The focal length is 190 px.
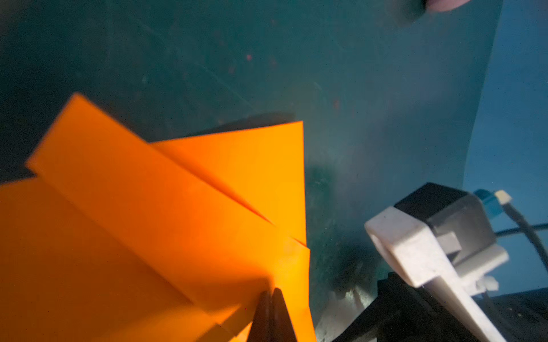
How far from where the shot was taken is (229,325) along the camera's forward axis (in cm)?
8.4

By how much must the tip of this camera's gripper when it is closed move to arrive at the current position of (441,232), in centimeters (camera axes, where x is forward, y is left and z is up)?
(0.0, -8.5, 2.8)

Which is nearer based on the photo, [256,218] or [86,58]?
[86,58]

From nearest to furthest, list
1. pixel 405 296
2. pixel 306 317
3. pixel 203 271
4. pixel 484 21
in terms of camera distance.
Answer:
pixel 203 271
pixel 306 317
pixel 405 296
pixel 484 21

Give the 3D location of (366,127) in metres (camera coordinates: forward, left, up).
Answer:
(0.123, -0.061, 0.033)

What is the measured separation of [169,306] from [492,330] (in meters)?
0.161

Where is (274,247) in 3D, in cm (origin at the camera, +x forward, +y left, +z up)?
(9.2, -0.2, -2.9)

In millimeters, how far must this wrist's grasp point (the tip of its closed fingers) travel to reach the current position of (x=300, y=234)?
31

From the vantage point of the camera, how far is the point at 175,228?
2.47 inches

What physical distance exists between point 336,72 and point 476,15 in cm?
26.9

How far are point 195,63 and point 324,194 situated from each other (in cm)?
8.4

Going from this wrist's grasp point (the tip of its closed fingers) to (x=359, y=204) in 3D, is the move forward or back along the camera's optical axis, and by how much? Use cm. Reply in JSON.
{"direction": "forward", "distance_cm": 4.4}

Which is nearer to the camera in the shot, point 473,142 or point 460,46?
point 460,46

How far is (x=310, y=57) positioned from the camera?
8.3cm

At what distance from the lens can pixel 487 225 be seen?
0.312ft

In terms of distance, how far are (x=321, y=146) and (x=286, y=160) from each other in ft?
0.081

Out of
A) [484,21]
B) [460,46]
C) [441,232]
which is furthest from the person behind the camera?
[484,21]

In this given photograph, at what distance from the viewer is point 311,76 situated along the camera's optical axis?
0.086m

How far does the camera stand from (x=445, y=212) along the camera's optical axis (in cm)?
9.7

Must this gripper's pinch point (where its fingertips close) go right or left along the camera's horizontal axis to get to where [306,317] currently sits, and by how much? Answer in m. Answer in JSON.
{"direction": "right", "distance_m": 0.023}

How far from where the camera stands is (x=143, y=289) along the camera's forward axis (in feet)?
0.200

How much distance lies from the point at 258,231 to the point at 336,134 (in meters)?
0.064

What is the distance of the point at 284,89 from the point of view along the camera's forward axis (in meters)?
0.078

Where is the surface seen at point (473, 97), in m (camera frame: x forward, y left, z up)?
(0.311, -0.329, 0.130)

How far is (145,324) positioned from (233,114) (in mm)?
72

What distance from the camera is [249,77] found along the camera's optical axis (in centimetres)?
6.8

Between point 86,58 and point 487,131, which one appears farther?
point 487,131
